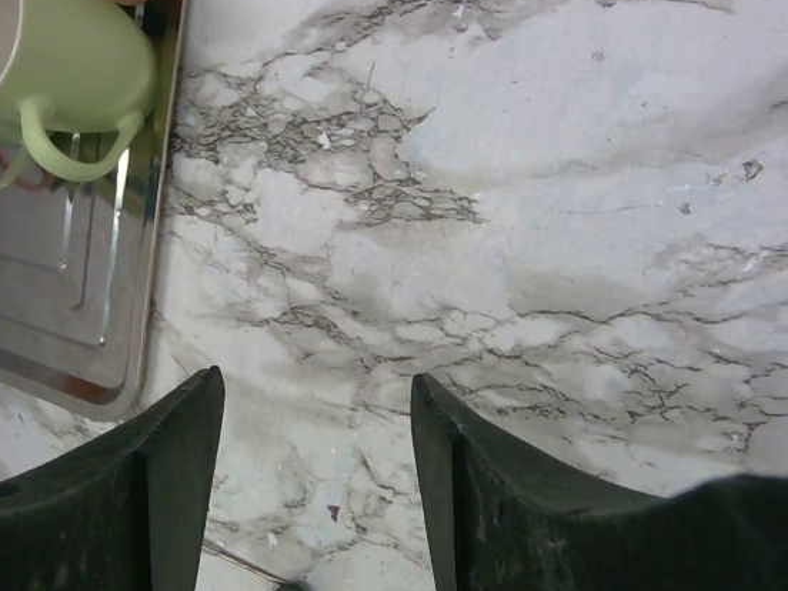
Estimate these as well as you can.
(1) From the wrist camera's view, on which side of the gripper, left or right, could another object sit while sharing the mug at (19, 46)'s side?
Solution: left
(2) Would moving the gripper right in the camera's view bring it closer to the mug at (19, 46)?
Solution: no
